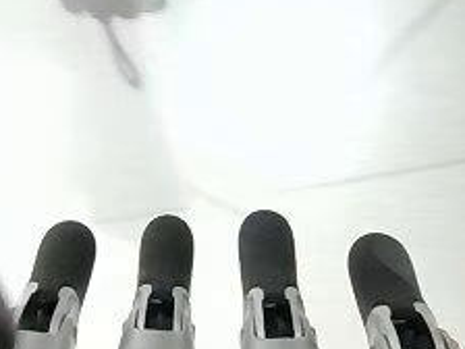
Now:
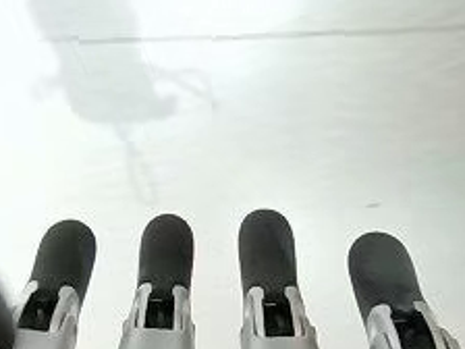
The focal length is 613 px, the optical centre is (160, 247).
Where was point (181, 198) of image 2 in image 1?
hidden
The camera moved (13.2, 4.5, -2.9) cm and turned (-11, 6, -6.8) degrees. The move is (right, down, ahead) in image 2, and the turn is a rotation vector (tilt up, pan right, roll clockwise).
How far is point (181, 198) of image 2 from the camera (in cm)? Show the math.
Same point in image 1: hidden, so can't triangulate
Estimated depth ≈ 65.6 cm
